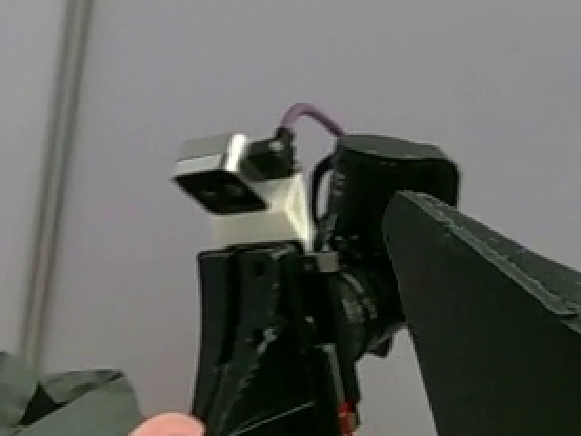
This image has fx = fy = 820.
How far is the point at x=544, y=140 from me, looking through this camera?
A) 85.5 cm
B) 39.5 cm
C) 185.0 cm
A

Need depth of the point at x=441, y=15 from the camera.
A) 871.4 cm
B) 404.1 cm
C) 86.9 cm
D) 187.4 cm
C

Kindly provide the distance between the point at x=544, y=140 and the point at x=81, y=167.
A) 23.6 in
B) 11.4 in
A

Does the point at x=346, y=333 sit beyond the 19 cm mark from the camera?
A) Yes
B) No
A

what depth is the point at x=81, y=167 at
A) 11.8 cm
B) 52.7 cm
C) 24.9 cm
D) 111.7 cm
D

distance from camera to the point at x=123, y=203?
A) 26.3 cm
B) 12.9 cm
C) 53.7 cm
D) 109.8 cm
D

